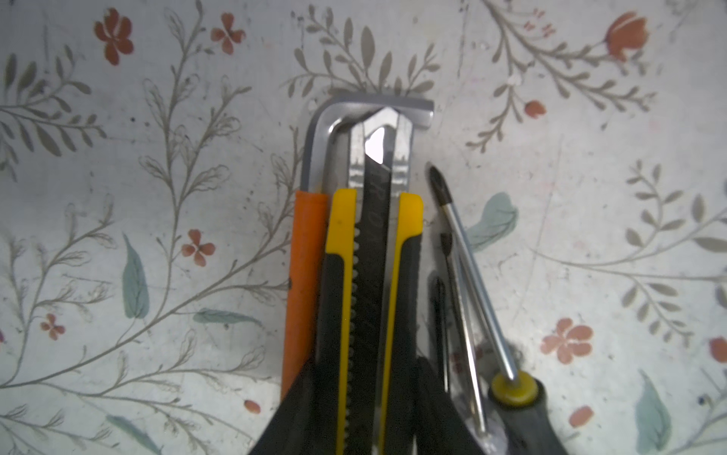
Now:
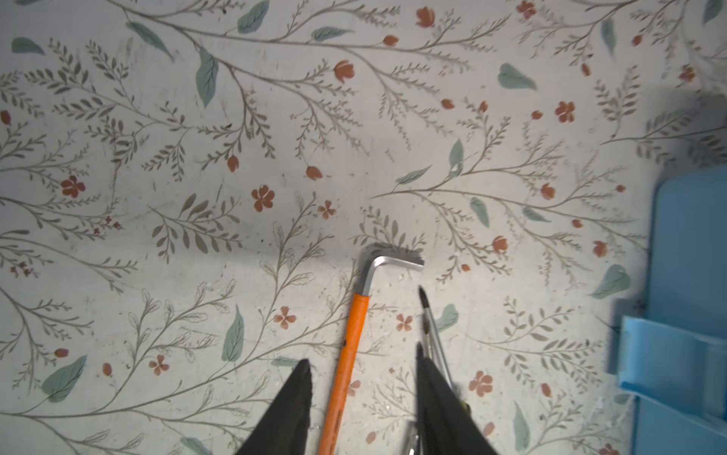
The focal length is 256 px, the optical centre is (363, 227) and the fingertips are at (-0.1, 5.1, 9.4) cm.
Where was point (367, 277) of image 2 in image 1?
[313, 158]
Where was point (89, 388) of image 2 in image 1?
out of view
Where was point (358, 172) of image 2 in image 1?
out of view
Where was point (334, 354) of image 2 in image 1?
[284, 301]
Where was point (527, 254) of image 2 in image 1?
[701, 47]
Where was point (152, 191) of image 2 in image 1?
out of view
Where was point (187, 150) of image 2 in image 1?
out of view
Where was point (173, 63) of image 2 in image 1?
out of view
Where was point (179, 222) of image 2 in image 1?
[8, 110]
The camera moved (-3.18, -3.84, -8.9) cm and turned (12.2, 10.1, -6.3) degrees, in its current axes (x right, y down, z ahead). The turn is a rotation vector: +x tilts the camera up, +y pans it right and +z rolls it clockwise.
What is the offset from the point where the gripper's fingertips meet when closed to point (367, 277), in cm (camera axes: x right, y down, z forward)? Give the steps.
Match in image 1: (313, 158)
Lens distortion: small
Without the rotation = (313, 158) rotated by (-12.2, -10.1, 6.3) degrees = (272, 205)
Parallax in x = 272 - 367 = -95 px
Pixels from centre = 272 - 363 = -91 px
Depth = (focal length * move right - pixels from centre * move ahead) / parallax = (256 * (-3.18) - (-91) * (-8.9)) / (-95) = (-814.08 - 809.9) / (-95) = -1623.98 / (-95) = 17.1 cm
Right of the camera ~ 0.3 cm
Down from the camera ~ 3.1 cm
Offset = (right, down, depth) - fingertips = (0.3, 3.1, 17.1) - (-0.1, 5.1, 9.4) = (0.4, -2.0, 7.7) cm
Would the fingertips close on that exact spot? no
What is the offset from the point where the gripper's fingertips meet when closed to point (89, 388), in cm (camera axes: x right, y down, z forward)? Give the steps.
Match in image 1: out of view, so can't triangulate
Estimated depth ~ 16.8 cm
Right of the camera ~ -18.2 cm
Down from the camera ~ 9.9 cm
Offset = (right, down, depth) - fingertips = (-18.2, 9.9, 16.8) - (-0.1, 5.1, 9.4) = (-18.1, 4.8, 7.4) cm
Would the fingertips close on that exact spot? no
